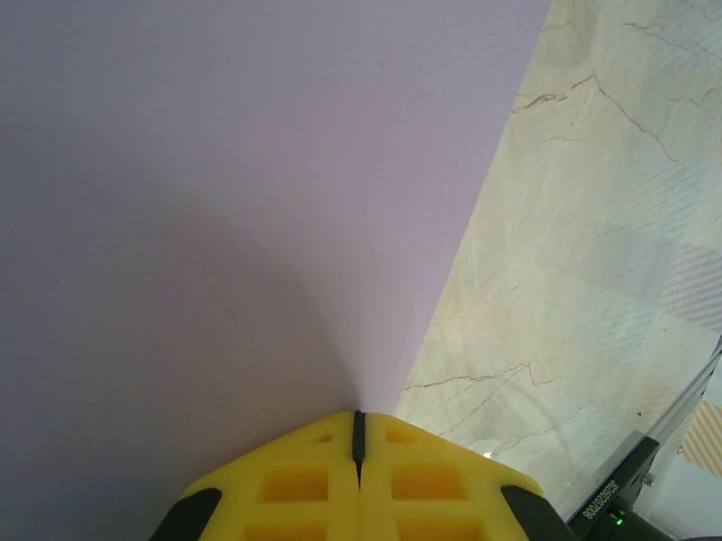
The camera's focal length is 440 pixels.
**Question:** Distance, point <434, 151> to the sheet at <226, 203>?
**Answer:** From point <434, 151> to the sheet at <226, 203> it is 1.6 inches.

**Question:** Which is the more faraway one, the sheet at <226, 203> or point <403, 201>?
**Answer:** Ranking the sheet at <226, 203> and point <403, 201> by depth, the farther comes out as point <403, 201>.

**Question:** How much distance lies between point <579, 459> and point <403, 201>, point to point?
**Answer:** Point <403, 201> lies at a distance from point <579, 459> of about 9.0 inches.

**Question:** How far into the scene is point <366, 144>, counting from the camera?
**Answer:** Point <366, 144> lies at roughly 2.7 inches from the camera.

